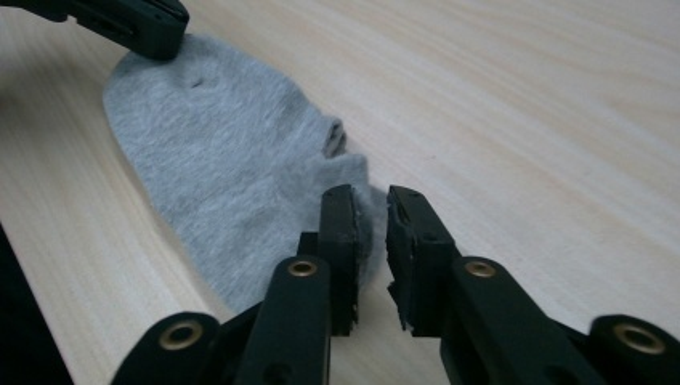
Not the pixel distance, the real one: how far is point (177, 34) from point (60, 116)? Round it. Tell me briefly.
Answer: The distance is about 9 centimetres.
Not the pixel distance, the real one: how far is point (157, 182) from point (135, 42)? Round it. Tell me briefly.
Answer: The distance is about 7 centimetres.
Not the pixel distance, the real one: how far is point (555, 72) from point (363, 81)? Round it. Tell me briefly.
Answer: The distance is about 10 centimetres.
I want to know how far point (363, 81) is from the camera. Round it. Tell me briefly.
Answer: Somewhere near 18 centimetres.
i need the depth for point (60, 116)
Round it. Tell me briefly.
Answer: Depth: 19 centimetres.
